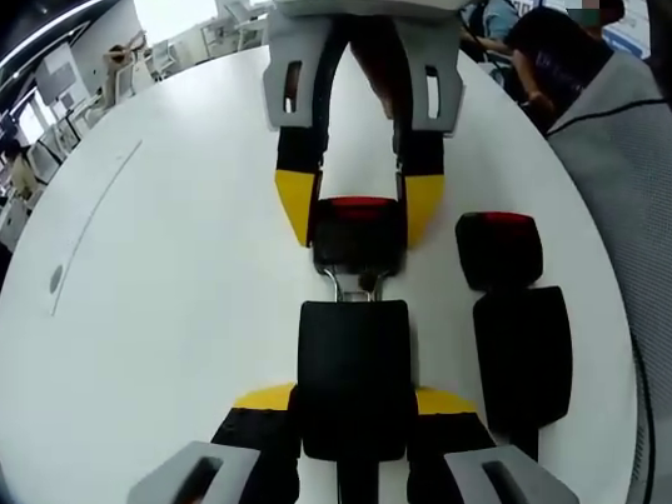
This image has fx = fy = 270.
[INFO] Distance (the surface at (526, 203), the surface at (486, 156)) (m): 0.06
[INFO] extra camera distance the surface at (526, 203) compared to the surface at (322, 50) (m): 0.07
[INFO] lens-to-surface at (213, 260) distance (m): 0.18
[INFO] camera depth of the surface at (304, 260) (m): 0.17
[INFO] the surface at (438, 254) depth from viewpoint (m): 0.16
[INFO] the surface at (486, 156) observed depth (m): 0.21
